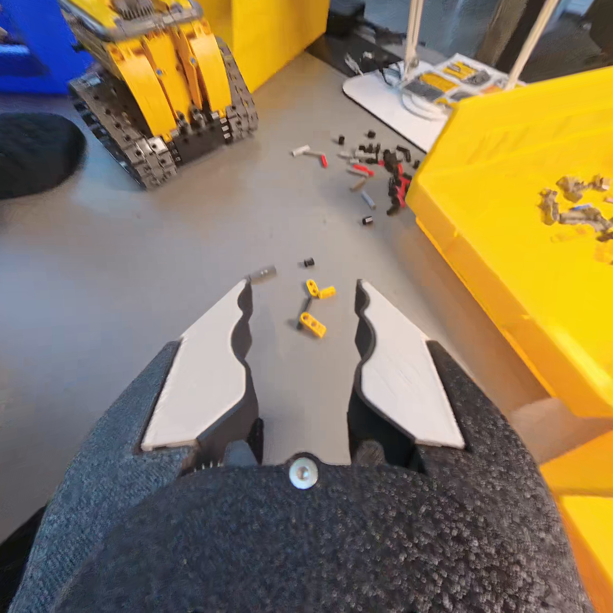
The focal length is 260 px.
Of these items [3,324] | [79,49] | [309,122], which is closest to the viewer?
[3,324]

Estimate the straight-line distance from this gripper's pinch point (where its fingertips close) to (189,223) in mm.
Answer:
171

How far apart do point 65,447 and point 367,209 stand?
0.313 meters

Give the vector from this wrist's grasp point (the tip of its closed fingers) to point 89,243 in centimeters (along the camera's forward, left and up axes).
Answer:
(9.0, 20.4, 4.5)

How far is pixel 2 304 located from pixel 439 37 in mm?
3158

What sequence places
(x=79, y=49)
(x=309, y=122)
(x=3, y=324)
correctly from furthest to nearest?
(x=309, y=122) → (x=79, y=49) → (x=3, y=324)

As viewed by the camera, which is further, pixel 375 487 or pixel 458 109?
pixel 458 109

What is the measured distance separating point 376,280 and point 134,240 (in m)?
0.231

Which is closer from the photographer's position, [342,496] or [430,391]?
[342,496]

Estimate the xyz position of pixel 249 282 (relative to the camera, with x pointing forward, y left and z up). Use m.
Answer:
(0.132, 0.030, 0.012)

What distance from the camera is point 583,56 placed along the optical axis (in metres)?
1.985

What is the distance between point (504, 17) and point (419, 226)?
2.551m

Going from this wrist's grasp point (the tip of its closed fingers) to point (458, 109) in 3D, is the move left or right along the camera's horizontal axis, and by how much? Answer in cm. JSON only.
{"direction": "right", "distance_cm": 10.6}

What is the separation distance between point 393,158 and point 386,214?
8.8 centimetres

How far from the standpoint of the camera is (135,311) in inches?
8.38

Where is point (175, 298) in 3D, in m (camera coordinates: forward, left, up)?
(0.219, 0.112, 0.007)

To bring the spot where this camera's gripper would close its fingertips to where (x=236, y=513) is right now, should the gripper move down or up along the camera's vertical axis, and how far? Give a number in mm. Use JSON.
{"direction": "down", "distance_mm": 51}

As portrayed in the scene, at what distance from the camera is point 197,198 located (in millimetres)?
273

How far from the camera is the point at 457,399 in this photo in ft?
0.232

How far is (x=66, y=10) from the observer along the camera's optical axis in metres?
0.205

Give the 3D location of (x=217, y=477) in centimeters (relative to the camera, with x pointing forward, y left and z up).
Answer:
(5.1, 1.8, -3.4)

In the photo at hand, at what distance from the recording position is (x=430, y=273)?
0.236 m

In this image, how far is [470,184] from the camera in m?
0.246

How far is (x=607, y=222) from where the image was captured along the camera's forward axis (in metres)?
0.252

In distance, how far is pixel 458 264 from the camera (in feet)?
0.669

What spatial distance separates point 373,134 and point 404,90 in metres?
0.109

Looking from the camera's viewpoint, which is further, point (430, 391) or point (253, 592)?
point (430, 391)
